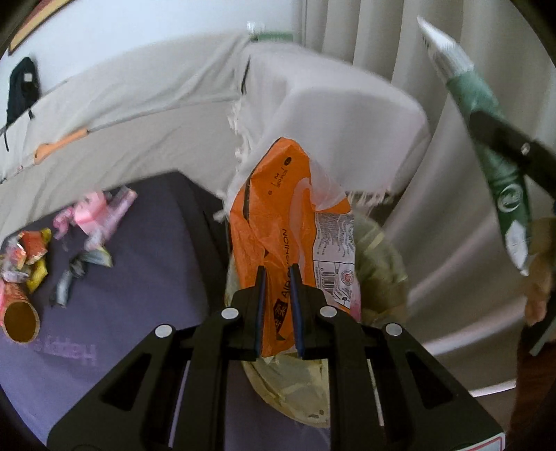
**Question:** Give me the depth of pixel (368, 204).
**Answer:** 44.7 centimetres

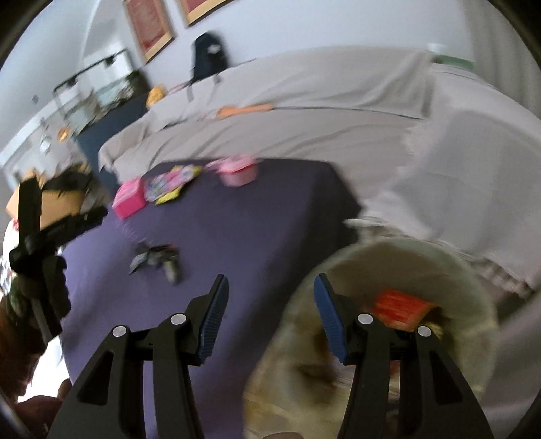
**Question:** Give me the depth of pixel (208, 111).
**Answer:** 119.6 centimetres

